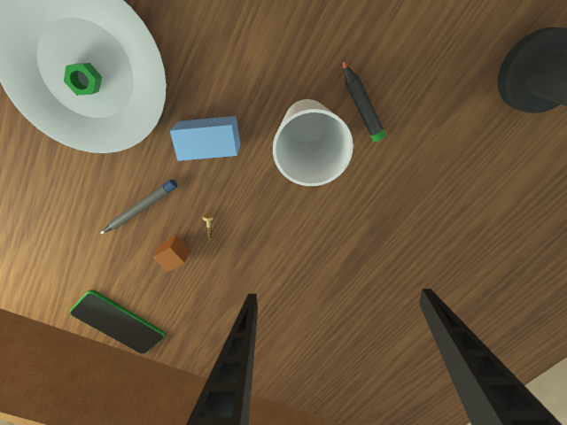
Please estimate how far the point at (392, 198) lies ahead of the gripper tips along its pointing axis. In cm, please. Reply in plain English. Looking down the gripper's axis, the fingertips are behind the point at (392, 198) by 31.6 cm.
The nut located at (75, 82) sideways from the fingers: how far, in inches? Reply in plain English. Centering the tool tip on the nut located at (75, 82) calls for a sideways translation of 10.5 in left.
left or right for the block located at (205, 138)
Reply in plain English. To reach the block located at (205, 138), the hand has to go left.
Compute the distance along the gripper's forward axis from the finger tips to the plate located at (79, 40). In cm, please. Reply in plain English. Counting only the direction the gripper points, the plate located at (79, 40) is ahead of the jaw tips by 30.7 cm.
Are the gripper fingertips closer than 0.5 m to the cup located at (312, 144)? Yes
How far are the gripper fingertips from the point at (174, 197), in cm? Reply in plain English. The point at (174, 197) is located 37.7 cm from the end effector's fingertips.
